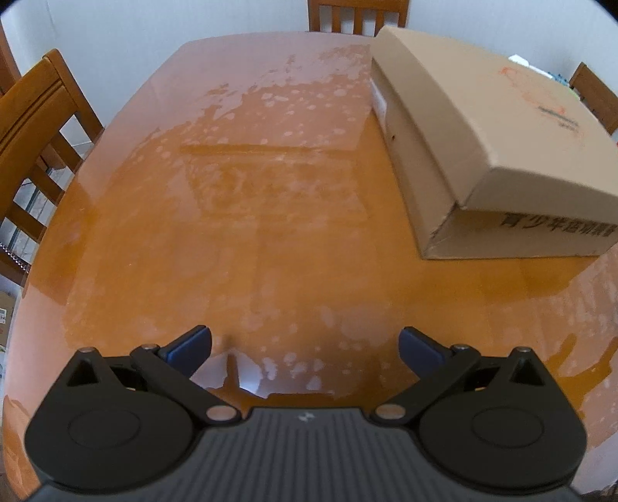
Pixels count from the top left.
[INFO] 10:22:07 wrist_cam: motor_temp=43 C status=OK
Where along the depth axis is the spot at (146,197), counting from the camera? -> 23.5 cm
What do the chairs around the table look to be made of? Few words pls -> Wood, by the look of it
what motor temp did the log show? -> The log shows a motor temp of 43 C.
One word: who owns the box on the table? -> Unknown
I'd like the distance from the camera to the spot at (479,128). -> 11.5 cm
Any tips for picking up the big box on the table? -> Support it from the bottom rather than lifting by the upper part, since that may be a loose lid.
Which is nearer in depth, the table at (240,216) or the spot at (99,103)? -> the table at (240,216)
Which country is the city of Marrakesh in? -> Marrakesh is in Morocco.
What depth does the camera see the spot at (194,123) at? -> 29.0 cm
